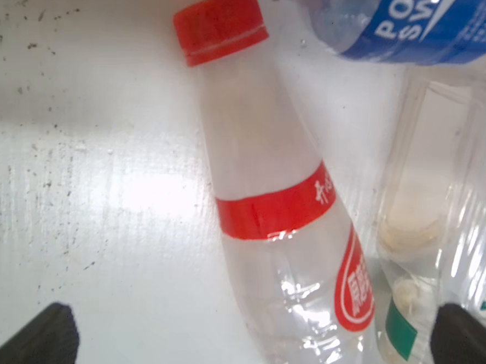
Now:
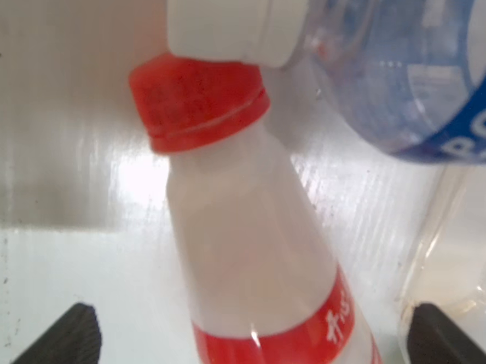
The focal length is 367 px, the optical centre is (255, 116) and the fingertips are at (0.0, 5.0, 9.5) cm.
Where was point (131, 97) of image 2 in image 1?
[173, 31]
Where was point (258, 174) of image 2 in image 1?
[261, 79]
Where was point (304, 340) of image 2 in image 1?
[298, 197]
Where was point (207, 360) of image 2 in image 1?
[225, 224]
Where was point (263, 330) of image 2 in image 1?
[267, 189]
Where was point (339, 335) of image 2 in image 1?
[325, 199]
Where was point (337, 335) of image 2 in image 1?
[323, 199]
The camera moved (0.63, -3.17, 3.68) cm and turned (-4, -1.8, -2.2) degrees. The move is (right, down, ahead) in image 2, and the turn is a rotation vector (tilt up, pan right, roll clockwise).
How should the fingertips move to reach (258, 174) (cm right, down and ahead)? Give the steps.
In image 1: (261, 79)
Lens distortion: small
With the camera's turn undone = (261, 79) rotated by (4, 1.8, 2.2) degrees = (275, 53)
Disparity in y = 53 − 174 = -121 px
Pixels from centre = 53 − 116 = -63 px
Depth = (focal length × move down − pixels from centre × move ahead) ÷ disparity = (367 × (-3.17) − (-63) × 3.68) ÷ (-121) = (-1163.39 − (-231.84)) ÷ (-121) = -931.55 ÷ (-121) = 7.7 cm
Right of the camera = (x − centre x) × depth ÷ focal length = (258 − 255) × 7.7 ÷ 367 = 0.1 cm
Down from the camera = (y − centre y) × depth ÷ focal length = (174 − 116) × 7.7 ÷ 367 = 1.2 cm
From the fingertips = (right, down, depth) − fingertips = (0.1, 1.2, 7.7) − (0.0, 5.0, 9.5) = (0.1, -3.8, -1.8) cm
Would closing now pinch that exact spot? no
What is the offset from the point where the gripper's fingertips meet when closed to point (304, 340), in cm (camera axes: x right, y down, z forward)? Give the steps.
In image 1: (298, 197)
Lens distortion: small
With the camera's turn undone = (298, 197) rotated by (4, 1.8, 2.2) degrees = (306, 173)
Disparity in y = 173 − 340 = -167 px
Pixels from centre = 173 − 116 = 57 px
Depth = (focal length × move down − pixels from centre × move ahead) ÷ disparity = (367 × (-3.17) − 57 × 3.68) ÷ (-167) = (-1163.39 − 209.76) ÷ (-167) = -1373.15 ÷ (-167) = 8.2 cm
Right of the camera ≈ 1.1 cm
Down from the camera ≈ 4.7 cm
From the fingertips = (right, down, depth) − fingertips = (1.1, 4.7, 8.2) − (0.0, 5.0, 9.5) = (1.1, -0.3, -1.3) cm
Would closing now pinch that exact spot? yes
